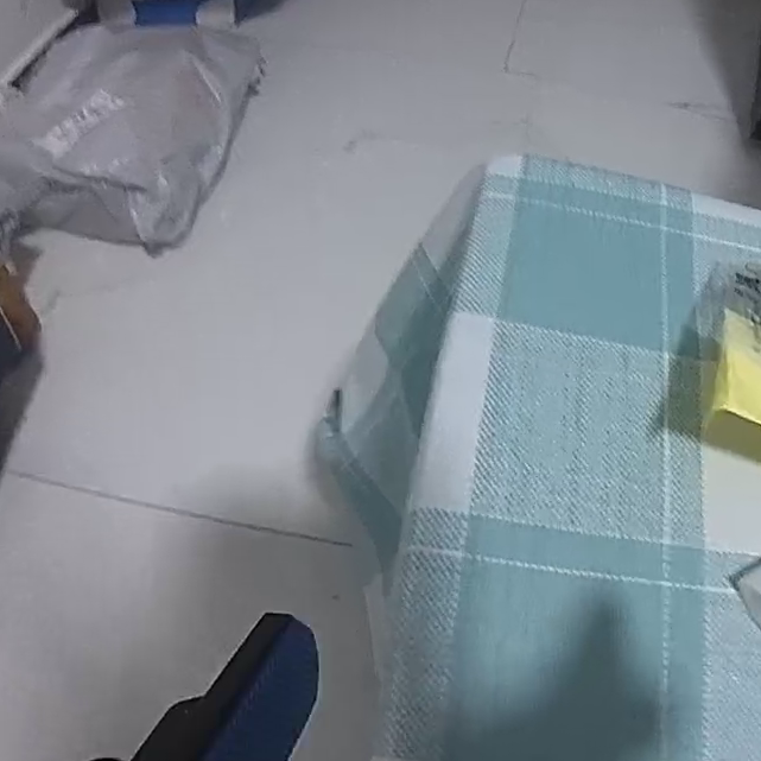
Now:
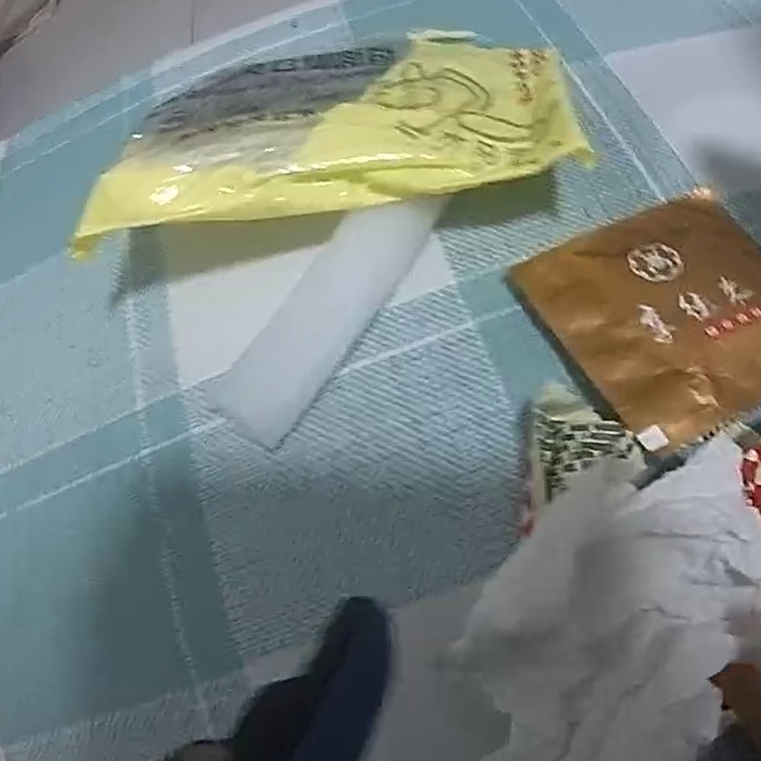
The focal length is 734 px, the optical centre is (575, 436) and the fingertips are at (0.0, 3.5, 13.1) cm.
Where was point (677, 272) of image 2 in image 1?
out of view
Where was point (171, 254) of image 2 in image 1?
[709, 420]
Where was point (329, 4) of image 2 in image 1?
out of view
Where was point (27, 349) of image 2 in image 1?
[547, 413]
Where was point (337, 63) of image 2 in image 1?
out of view
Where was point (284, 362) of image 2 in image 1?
out of view
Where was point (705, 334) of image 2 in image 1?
out of view
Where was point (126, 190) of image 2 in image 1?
[752, 381]
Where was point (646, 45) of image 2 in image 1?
out of view
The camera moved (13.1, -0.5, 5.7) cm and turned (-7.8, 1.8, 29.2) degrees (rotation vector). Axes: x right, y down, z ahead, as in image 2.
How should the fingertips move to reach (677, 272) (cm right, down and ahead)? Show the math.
Match in image 1: out of view, so can't triangulate
Depth ≈ 16.4 cm
Right of the camera = (x − centre x) × depth ÷ focal length = (677 − 575) × 16.4 ÷ 734 = 2.3 cm
Down from the camera = (y − centre y) × depth ÷ focal length = (272 − 436) × 16.4 ÷ 734 = -3.7 cm
From the fingertips = (right, down, depth) − fingertips = (2.3, -3.7, 16.4) − (0.0, 3.5, 13.1) = (2.3, -7.2, 3.3) cm
If I closed now, would that point be between the fingertips? no
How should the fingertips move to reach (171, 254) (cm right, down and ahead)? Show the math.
Match in image 1: (709, 420)
Lens distortion: too large to triangulate
Depth ≈ 17.4 cm
Right of the camera ≈ -11.0 cm
Down from the camera ≈ -5.0 cm
From the fingertips = (right, down, depth) − fingertips = (-11.0, -5.0, 17.4) − (0.0, 3.5, 13.1) = (-11.0, -8.5, 4.3) cm
If I closed now, would that point be between the fingertips? no
